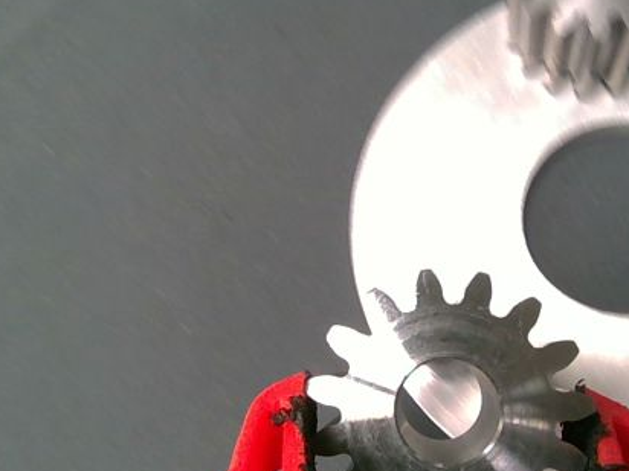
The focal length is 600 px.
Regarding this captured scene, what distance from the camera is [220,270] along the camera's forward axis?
0.549ft

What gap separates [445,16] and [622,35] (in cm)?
5.7

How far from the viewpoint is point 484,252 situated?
14.2cm

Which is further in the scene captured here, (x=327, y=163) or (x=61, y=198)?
(x=61, y=198)

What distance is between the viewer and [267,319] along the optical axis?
0.524 feet

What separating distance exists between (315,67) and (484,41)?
4.9 centimetres

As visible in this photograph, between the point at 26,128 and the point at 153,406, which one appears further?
the point at 26,128

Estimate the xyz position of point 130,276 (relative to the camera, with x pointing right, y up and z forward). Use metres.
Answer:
(-0.052, -0.012, 0.174)

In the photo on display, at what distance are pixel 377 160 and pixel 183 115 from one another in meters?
0.06

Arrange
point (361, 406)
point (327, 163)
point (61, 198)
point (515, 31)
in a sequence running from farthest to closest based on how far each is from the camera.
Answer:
point (61, 198) > point (327, 163) > point (515, 31) > point (361, 406)

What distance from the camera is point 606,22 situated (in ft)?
0.40

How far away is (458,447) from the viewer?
0.08m

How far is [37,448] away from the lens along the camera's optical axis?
6.61 inches

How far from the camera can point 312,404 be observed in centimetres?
8.6

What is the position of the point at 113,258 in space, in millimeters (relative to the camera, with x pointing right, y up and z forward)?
(-57, -7, 177)

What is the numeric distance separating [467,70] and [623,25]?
43 mm

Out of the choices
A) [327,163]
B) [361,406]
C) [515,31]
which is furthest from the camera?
[327,163]

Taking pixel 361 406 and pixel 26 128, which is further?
pixel 26 128

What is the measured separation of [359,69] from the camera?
0.17 m

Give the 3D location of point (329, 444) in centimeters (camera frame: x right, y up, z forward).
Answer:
(0.2, -2.9, 8.2)

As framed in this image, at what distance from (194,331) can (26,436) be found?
0.182ft

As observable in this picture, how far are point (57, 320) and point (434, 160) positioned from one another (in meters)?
0.12

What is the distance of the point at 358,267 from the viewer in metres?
0.15
